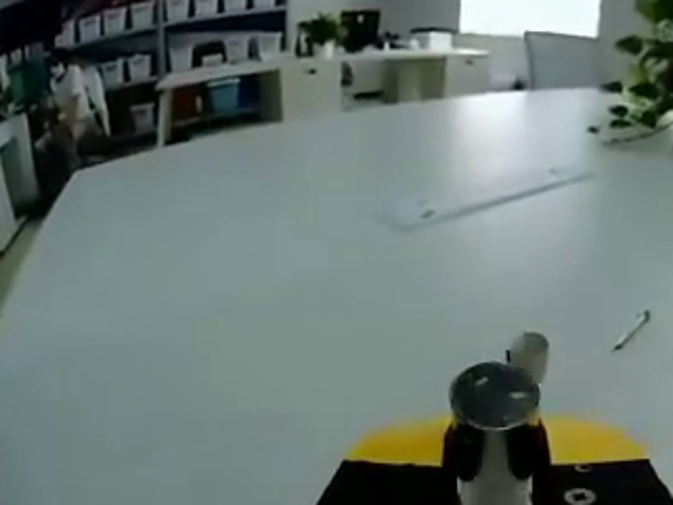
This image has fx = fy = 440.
Question: Depth to the point at (137,124), please.
1: 4.50 m 2: 9.50 m
Answer: 1: 4.50 m

Question: Guess how far the point at (250,13) is from the lens.
1: 2.79 m 2: 12.23 m 3: 4.57 m 4: 7.47 m
Answer: 3: 4.57 m

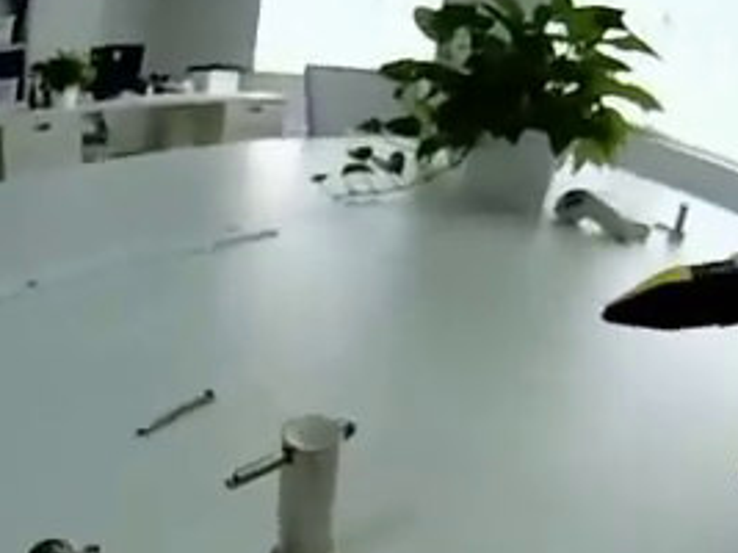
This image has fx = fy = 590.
Question: Depth to the point at (92,217), please.
1: 0.19 m 2: 0.64 m 3: 0.35 m
Answer: 2: 0.64 m

Question: Guess how far the point at (150,114) is from the lens.
1: 4.11 m 2: 6.86 m
Answer: 1: 4.11 m

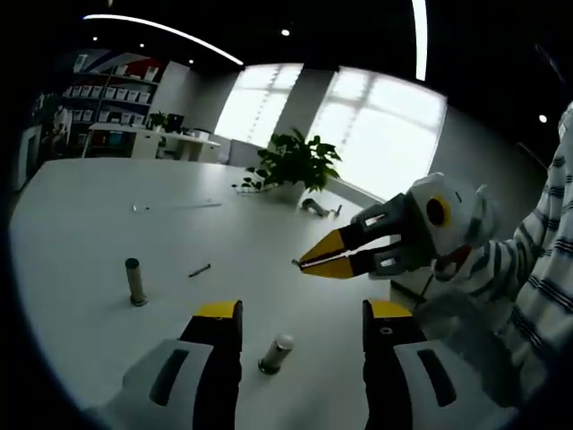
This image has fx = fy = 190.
Question: Depth to the point at (160,126), please.
1: 0.32 m 2: 1.17 m 3: 0.61 m 4: 2.25 m
Answer: 4: 2.25 m

Question: Guess how far the point at (153,208) is from the lens.
1: 0.38 m 2: 0.80 m
Answer: 1: 0.38 m

